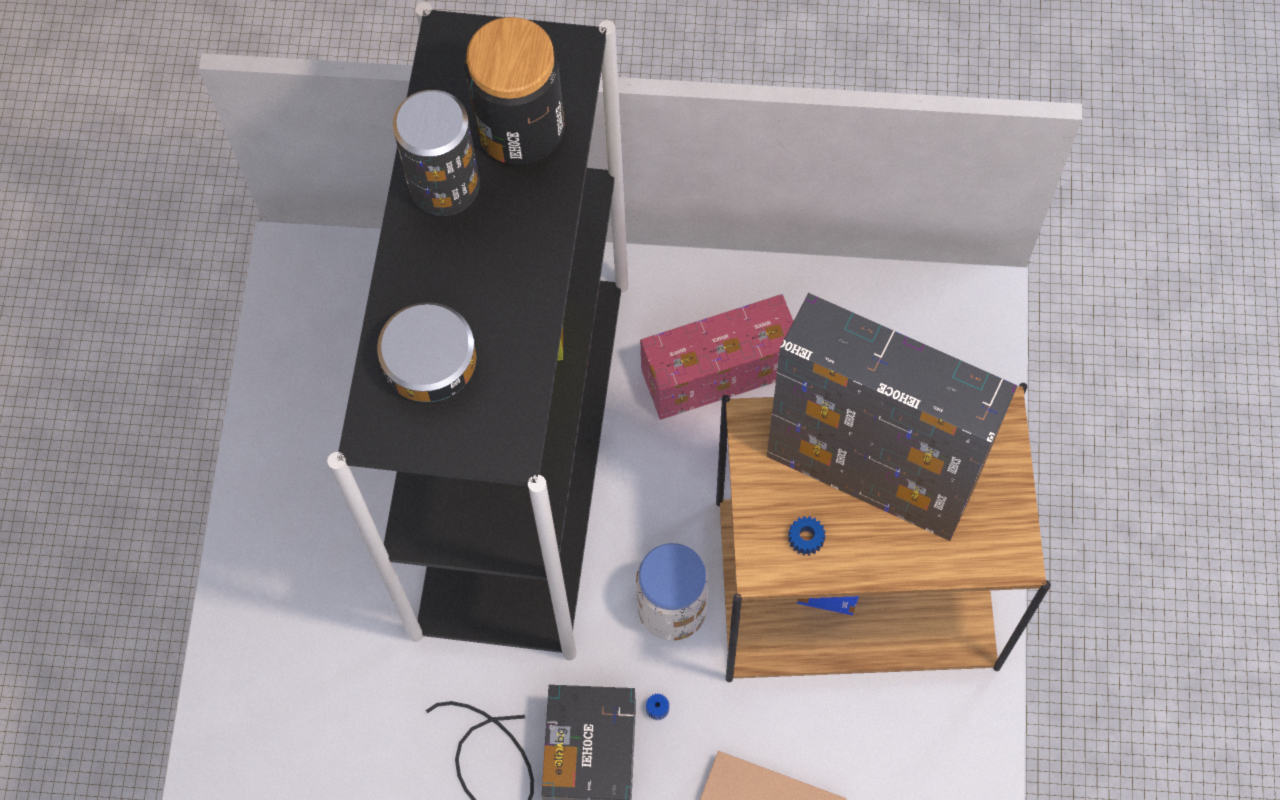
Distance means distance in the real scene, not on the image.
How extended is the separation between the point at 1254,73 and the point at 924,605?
1585mm

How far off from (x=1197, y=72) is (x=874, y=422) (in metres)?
1.899

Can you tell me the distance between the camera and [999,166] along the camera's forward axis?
2.336m

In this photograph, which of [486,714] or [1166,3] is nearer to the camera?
[486,714]

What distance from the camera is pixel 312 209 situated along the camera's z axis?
2.575 metres

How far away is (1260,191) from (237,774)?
201.9cm

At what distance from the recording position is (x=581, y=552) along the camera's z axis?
7.716 feet

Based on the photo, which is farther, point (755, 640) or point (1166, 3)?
point (1166, 3)

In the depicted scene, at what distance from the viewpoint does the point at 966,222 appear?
2472mm

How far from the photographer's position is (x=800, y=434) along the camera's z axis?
1.950 m

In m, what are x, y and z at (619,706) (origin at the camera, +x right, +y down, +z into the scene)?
(-0.022, 0.335, 2.213)

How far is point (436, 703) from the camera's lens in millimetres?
2295

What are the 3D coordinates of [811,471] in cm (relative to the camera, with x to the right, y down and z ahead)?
(17.1, 7.1, 202.5)

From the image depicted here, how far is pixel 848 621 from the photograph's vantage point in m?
2.314

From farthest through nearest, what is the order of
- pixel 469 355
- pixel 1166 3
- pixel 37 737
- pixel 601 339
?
pixel 1166 3 > pixel 37 737 > pixel 601 339 > pixel 469 355

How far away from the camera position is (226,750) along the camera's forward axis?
2284mm

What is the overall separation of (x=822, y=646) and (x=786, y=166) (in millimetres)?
560
